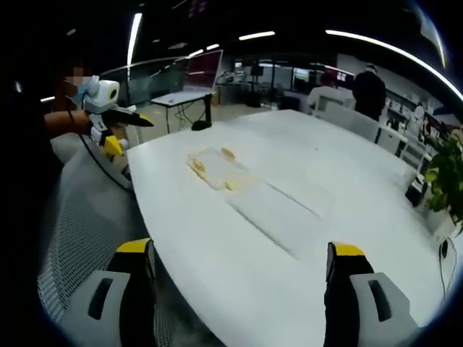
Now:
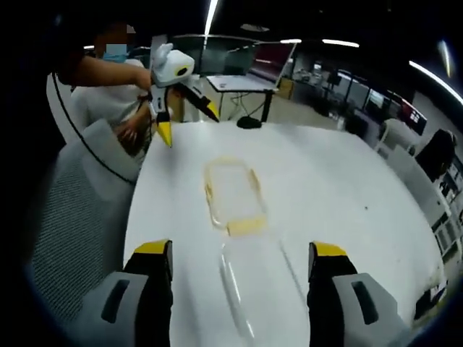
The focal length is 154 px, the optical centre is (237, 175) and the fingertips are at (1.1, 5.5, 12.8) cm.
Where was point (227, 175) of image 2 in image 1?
[205, 159]
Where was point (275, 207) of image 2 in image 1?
[251, 165]
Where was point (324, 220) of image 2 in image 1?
[292, 164]
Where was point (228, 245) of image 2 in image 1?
[233, 196]
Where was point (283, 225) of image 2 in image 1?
[265, 174]
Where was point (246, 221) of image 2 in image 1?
[236, 179]
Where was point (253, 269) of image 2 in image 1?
[261, 204]
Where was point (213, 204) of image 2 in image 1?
[206, 177]
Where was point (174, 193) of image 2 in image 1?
[170, 182]
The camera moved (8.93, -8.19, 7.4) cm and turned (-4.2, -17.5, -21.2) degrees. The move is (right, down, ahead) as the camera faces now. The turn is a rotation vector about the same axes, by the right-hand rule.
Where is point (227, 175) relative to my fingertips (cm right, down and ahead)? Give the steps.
Match in image 1: (205, 159)
Lens distortion: small
Without the rotation = (205, 159) rotated by (4.2, 17.5, 21.2) degrees = (261, 146)
Disparity in x = 261 - 227 = 34 px
Pixels from centre = 261 - 237 = 24 px
Depth = (focal length * move right - pixels from centre * move ahead) / disparity = (154 * 8.93 - 24 * 7.4) / 34 = (1375.22 - 177.6) / 34 = 1197.62 / 34 = 35.2 cm
Right of the camera = (x - centre x) * depth / focal length = (227 - 237) * 35.2 / 154 = -2.3 cm
Down from the camera = (y - centre y) * depth / focal length = (175 - 175) * 35.2 / 154 = 0.0 cm
From the fingertips = (right, down, depth) - fingertips = (-2.3, 0.0, 35.2) - (1.1, 5.5, 12.8) = (-3.4, -5.5, 22.4) cm
Between the fingers? no
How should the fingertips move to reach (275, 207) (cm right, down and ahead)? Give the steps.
Match in image 1: (251, 165)
Lens distortion: small
Without the rotation = (251, 165) rotated by (4.2, 17.5, 21.2) degrees = (306, 168)
Disparity in y = 168 - 207 = -39 px
Pixels from centre = 168 - 175 = -7 px
Depth = (focal length * move down - pixels from centre * move ahead) / disparity = (154 * (-8.19) - (-7) * 7.4) / (-39) = (-1261.26 - (-51.8)) / (-39) = -1209.46 / (-39) = 31.0 cm
Right of the camera ~ 7.9 cm
Down from the camera ~ 6.6 cm
From the fingertips = (right, down, depth) - fingertips = (7.9, 6.6, 31.0) - (1.1, 5.5, 12.8) = (6.8, 1.1, 18.2) cm
Between the fingers? no
